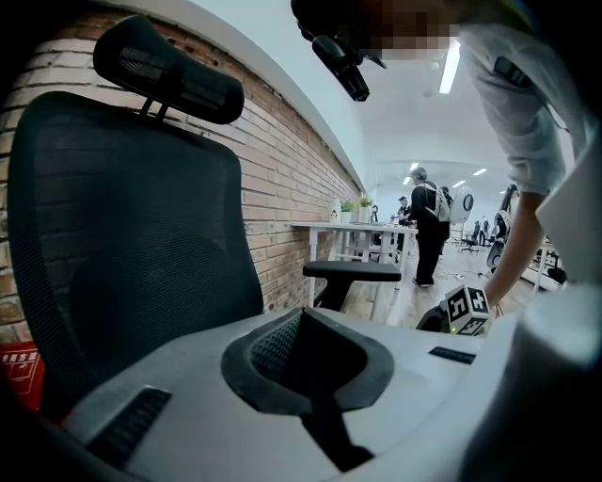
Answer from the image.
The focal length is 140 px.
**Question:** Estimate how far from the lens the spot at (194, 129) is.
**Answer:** Roughly 34 cm.

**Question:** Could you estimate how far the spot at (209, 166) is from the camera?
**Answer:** Depth: 34 cm.

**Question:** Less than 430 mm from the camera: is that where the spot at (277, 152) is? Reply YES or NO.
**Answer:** NO

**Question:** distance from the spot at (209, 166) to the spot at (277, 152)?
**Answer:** Straight line: 45 cm.

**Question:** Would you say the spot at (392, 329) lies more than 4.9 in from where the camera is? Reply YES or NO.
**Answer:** NO

